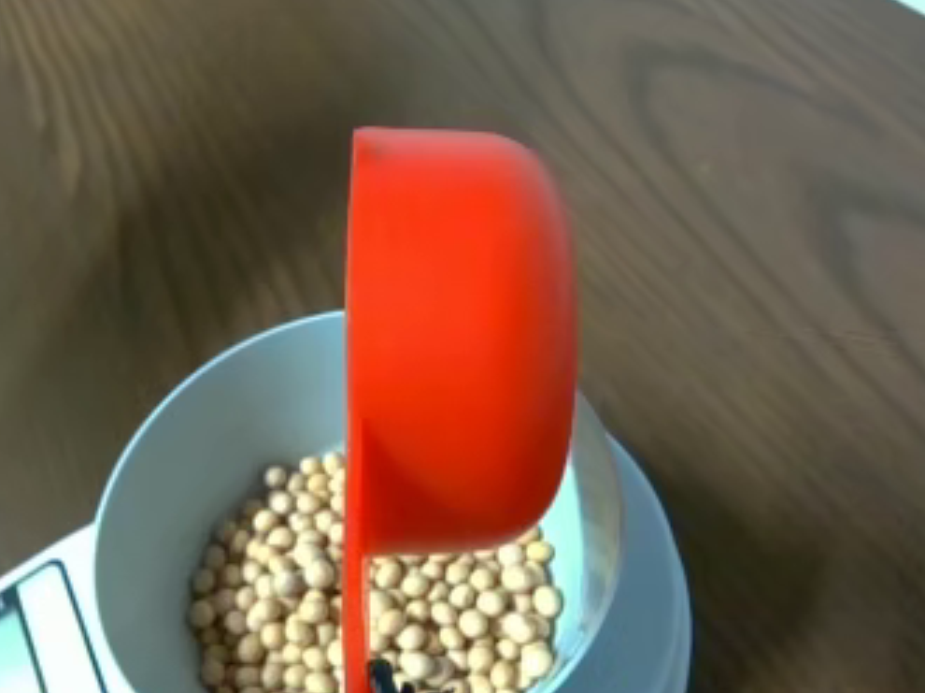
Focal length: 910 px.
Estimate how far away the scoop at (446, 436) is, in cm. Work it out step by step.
Physical size ≈ 2.6 cm
Edge pixels: (348, 435), (566, 438)
Size in pixels = sqrt((566 - 348)^2 + (438 - 435)^2) = 218 px
Depth = focal length * physical size / size in pixels = 910 * 2.6 / 218 = 10.9 cm
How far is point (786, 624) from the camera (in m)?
0.255
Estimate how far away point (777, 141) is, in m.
0.358
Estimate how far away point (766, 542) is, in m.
0.269
